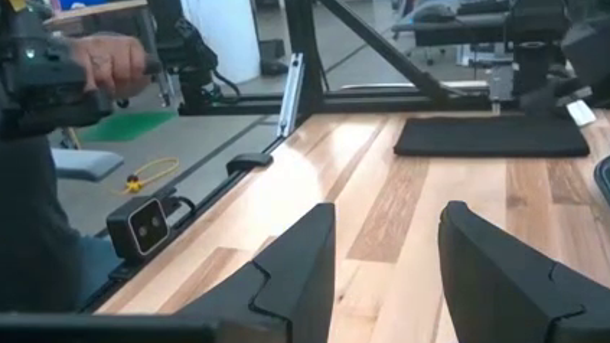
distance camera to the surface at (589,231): 39.3 centimetres.
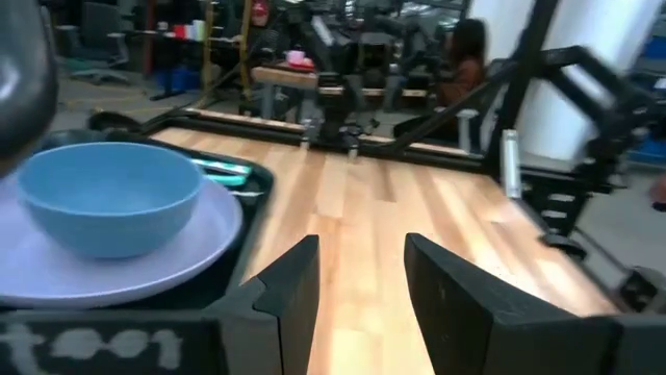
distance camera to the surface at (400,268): 39.4 centimetres.
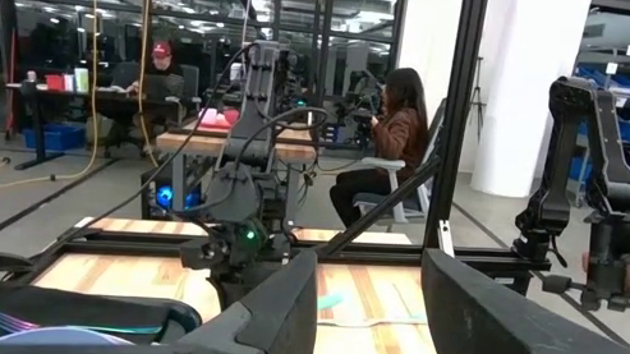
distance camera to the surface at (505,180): 410.7 centimetres.
